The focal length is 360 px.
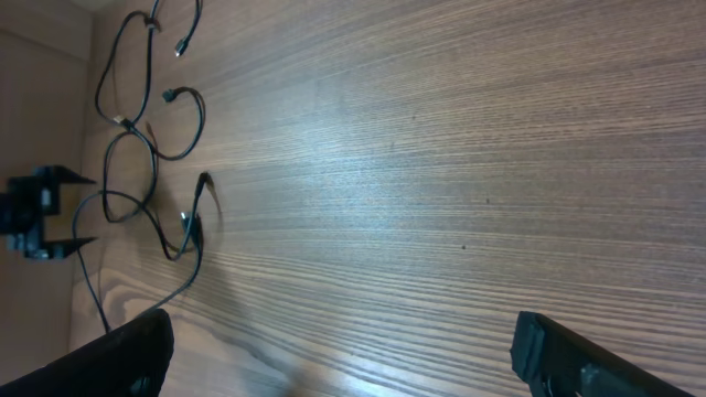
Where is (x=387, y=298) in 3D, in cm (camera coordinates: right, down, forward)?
(4.0, 10.4, 37.1)

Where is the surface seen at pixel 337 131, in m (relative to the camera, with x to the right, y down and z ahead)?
(-0.014, -0.078, 0.420)

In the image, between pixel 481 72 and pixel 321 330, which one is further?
pixel 321 330

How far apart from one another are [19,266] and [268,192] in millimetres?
578

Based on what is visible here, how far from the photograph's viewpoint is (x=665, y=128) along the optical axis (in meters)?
0.266

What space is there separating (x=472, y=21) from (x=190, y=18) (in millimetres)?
475

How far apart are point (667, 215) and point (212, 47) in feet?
1.938

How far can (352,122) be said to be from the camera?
410 millimetres

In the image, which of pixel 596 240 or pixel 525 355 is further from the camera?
pixel 596 240

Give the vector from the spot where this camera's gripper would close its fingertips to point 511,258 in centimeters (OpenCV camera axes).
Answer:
(14.3, 1.9, 21.9)

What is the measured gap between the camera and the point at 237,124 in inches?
20.13

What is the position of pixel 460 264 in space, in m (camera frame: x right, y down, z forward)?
(0.105, 0.062, 0.336)

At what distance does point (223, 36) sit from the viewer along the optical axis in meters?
0.543

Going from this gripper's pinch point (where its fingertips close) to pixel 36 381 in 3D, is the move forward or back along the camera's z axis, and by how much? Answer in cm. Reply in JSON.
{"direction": "back", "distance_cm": 3.7}

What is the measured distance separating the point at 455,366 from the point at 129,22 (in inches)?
32.27

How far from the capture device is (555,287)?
295 millimetres

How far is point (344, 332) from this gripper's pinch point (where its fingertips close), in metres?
0.321

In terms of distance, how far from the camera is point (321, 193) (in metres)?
0.425

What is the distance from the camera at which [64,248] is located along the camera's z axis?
0.500m

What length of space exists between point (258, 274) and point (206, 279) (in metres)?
0.106

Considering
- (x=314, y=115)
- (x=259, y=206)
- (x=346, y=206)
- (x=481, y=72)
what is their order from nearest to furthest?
(x=481, y=72) → (x=346, y=206) → (x=314, y=115) → (x=259, y=206)

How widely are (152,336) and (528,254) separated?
0.985 ft

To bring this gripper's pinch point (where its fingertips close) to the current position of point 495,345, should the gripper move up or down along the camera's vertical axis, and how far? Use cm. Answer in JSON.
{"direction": "down", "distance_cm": 9.6}

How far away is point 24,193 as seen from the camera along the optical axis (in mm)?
473

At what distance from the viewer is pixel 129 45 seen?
692 millimetres

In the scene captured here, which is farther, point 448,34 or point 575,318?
point 448,34

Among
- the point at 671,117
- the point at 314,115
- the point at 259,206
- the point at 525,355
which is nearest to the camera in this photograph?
the point at 525,355
